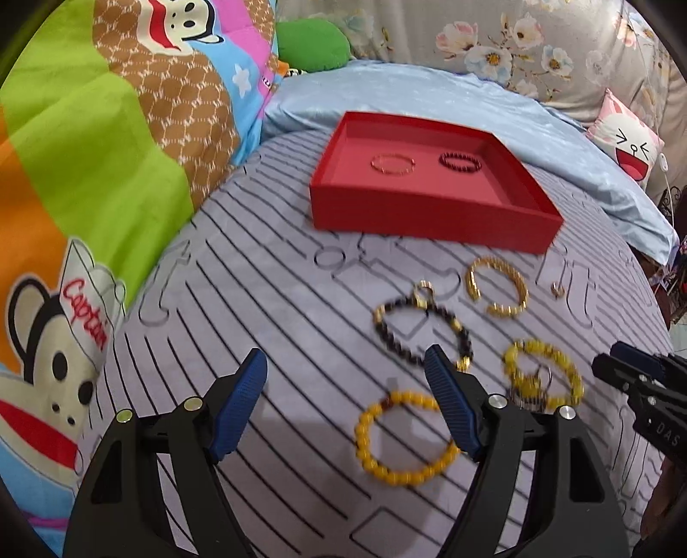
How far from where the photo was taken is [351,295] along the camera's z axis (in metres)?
0.20

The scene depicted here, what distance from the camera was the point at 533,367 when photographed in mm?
154

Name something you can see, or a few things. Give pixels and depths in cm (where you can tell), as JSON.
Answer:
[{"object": "thin gold bangle", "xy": [392, 164]}, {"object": "dark red bead bracelet", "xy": [459, 162]}, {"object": "striped grey sheet", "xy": [266, 309], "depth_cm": 18.8}]

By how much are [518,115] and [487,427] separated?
0.88 metres

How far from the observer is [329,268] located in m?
0.21

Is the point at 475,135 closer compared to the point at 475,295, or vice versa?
the point at 475,295

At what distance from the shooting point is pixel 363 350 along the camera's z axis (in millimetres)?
170

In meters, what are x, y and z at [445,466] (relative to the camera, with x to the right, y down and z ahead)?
(0.059, 0.109, 0.117)

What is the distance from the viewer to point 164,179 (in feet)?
0.73

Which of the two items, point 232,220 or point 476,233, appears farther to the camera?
point 232,220

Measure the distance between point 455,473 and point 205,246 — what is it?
0.27 metres

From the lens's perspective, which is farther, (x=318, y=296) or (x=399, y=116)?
(x=399, y=116)

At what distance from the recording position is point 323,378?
0.16 m

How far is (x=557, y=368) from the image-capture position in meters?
0.15

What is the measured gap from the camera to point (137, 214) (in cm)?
20.1

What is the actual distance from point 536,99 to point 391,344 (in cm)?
139.5

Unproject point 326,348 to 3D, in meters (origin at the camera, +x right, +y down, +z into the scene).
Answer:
(-0.011, 0.046, 0.171)

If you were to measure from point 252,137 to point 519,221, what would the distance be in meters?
0.42
